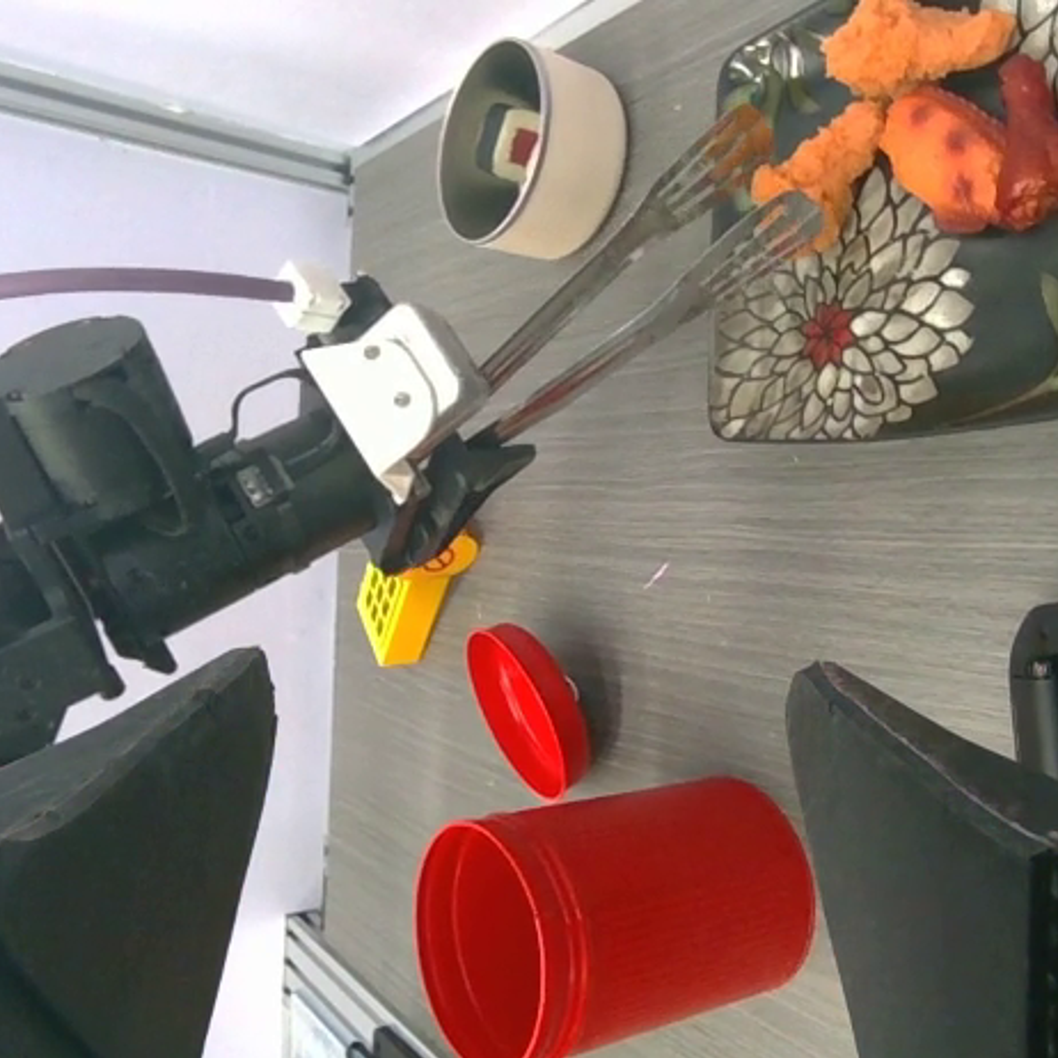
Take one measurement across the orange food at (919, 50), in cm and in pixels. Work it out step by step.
True span ~ 7.0 cm
Opposite edges: (825, 50), (1006, 50)
Span in the image = 1006 - 825 = 181 px
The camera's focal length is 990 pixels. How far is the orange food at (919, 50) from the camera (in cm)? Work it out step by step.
Distance from the camera = focal length * true span / span in the image = 990 * 7.0 / 181 = 38.3 cm
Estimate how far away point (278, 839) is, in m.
0.966
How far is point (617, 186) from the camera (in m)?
0.571
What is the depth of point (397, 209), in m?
0.813
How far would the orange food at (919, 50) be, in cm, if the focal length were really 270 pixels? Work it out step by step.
Distance from the camera = focal length * true span / span in the image = 270 * 7.0 / 181 = 10.4 cm
